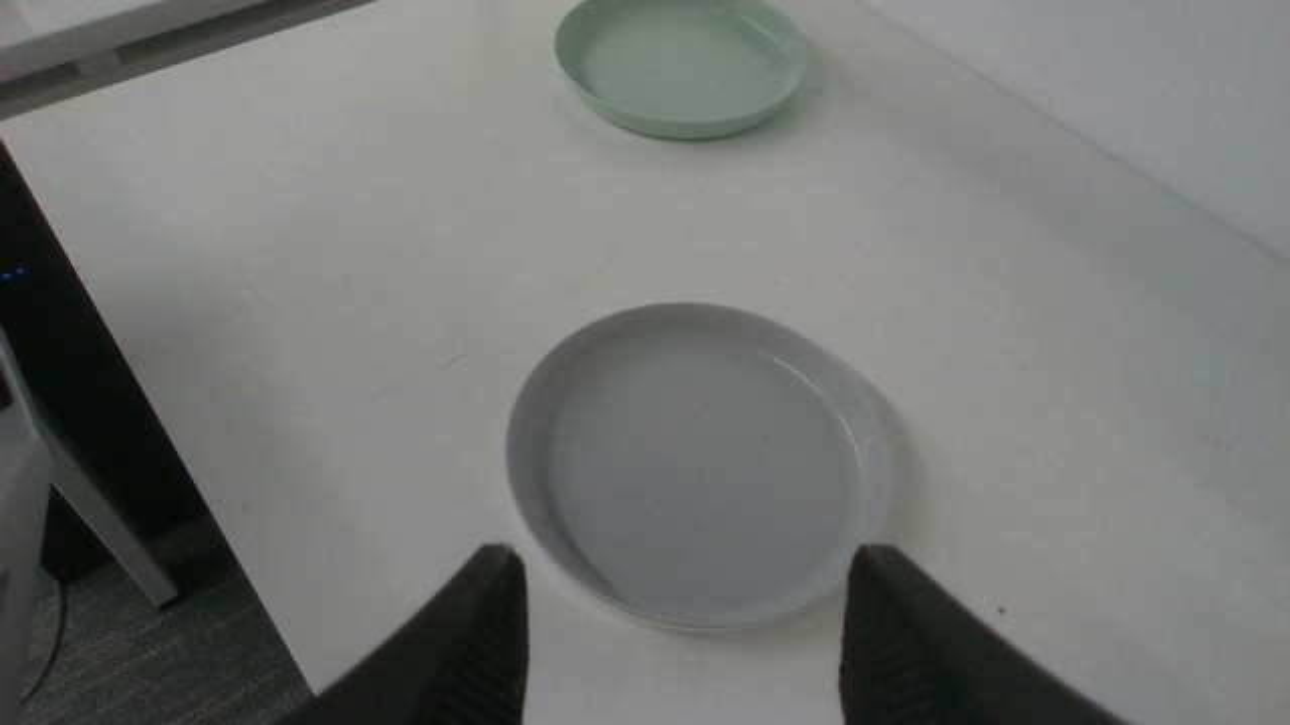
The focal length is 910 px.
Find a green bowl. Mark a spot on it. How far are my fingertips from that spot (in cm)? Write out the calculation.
Where the fingertips would meet: at (696, 603), depth ≈ 11.9 cm
Green bowl: at (682, 63), depth ≈ 66.2 cm
Ahead = object depth - fingertip depth = 66.2 - 11.9 = 54.3 cm
Right of the fingertips ≈ 2.0 cm
Down from the fingertips ≈ -24.7 cm
Total distance = √(ahead² + right² + down²) = √(54.3² + 2.0² + (-24.7)²) = 59.7 cm
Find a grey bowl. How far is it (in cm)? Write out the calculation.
Location: (702, 462)
Opposite edges: (508, 468), (891, 468)
Span in the image = 891 - 508 = 383 px
Real span ≈ 18.7 cm
Depth = focal length × real span / span in the image = 910 × 18.7 / 383 = 44.4 cm
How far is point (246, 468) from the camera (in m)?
0.457
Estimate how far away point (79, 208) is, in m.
0.573
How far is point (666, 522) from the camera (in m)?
0.436
